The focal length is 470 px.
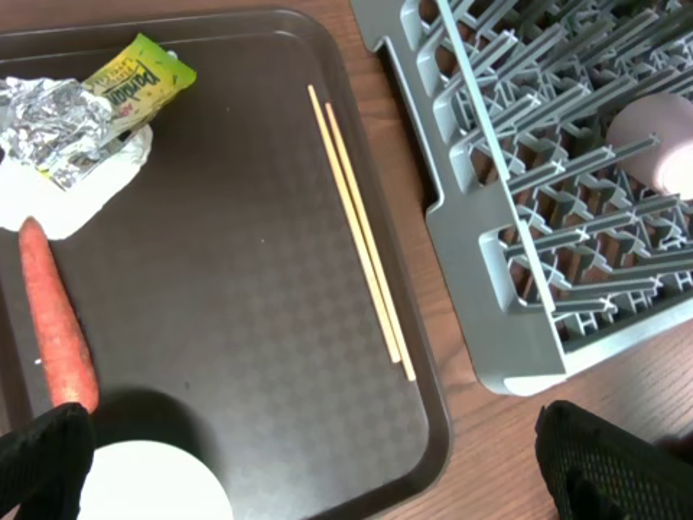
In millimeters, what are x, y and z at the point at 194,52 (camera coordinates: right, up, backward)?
(-123, 167, -369)

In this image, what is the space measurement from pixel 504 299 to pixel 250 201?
20.9 cm

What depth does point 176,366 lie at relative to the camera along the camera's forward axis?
0.330 metres

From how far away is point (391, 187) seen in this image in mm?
411

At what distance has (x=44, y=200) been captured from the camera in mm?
302

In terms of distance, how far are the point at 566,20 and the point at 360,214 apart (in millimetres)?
311

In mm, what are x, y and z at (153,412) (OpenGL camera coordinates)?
(-135, -107, -320)

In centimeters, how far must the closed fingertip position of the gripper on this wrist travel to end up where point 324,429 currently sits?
28.1

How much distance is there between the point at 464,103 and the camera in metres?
0.358

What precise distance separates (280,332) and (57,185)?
0.187 meters

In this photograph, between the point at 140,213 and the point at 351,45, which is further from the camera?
the point at 351,45

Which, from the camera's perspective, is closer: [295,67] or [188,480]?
[188,480]

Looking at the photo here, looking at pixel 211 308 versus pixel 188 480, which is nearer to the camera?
pixel 188 480

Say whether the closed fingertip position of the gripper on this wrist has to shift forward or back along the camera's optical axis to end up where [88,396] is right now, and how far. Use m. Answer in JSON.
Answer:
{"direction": "forward", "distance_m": 0.193}

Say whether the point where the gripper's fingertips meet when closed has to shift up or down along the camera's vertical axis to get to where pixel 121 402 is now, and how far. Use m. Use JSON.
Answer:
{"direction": "down", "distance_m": 0.065}

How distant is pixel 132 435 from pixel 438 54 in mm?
365

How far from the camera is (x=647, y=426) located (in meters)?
0.466

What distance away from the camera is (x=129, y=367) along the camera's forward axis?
0.318 m

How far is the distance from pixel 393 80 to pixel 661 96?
9.47 inches

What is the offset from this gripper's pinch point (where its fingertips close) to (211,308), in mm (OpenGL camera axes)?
(-94, -2, -249)

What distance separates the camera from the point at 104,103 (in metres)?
0.306

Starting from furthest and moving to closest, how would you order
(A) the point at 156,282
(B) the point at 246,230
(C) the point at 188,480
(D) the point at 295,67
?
1. (D) the point at 295,67
2. (B) the point at 246,230
3. (A) the point at 156,282
4. (C) the point at 188,480

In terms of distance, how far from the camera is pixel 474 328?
398mm

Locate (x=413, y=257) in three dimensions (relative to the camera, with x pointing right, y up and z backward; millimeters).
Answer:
(57, 2, -408)

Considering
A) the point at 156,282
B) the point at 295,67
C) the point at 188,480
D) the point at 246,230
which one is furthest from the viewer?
the point at 295,67

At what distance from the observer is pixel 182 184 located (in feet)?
1.148

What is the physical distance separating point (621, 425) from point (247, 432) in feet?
1.157
